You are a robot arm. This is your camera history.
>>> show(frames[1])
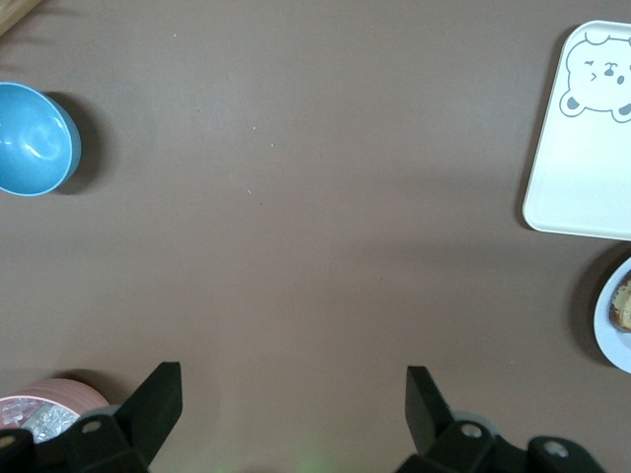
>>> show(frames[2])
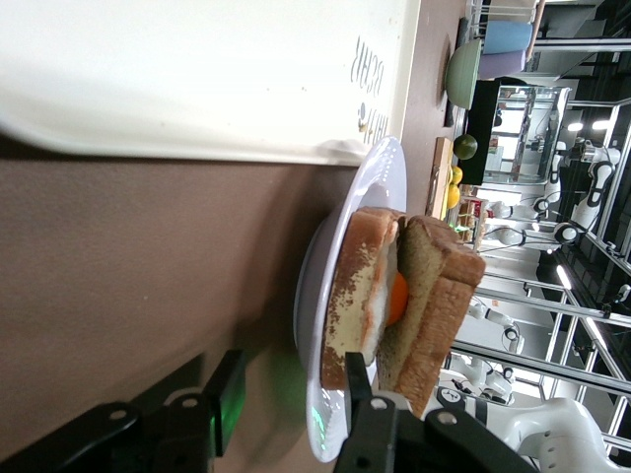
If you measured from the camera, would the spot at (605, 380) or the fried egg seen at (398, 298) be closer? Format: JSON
{"value": "fried egg seen at (398, 298)"}
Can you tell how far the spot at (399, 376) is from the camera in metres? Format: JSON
{"value_m": 0.205}
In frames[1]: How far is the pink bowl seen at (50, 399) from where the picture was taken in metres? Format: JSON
{"value_m": 0.517}
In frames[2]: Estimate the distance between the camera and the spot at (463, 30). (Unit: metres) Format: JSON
{"value_m": 0.879}
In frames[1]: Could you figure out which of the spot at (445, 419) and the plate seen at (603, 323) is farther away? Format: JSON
{"value": "plate seen at (603, 323)"}
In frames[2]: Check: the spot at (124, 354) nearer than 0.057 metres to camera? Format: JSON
{"value": false}
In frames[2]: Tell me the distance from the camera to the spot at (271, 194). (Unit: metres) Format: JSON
{"value_m": 0.182}
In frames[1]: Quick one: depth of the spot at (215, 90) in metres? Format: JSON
{"value_m": 0.498}
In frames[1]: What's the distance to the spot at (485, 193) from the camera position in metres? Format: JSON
{"value_m": 0.528}
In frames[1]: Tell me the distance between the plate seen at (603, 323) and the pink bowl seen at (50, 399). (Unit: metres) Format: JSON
{"value_m": 0.783}
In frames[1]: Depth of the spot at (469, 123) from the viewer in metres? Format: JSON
{"value_m": 0.506}
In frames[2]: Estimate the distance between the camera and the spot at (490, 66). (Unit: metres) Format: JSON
{"value_m": 1.024}
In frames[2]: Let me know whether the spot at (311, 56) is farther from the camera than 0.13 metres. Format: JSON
{"value": true}
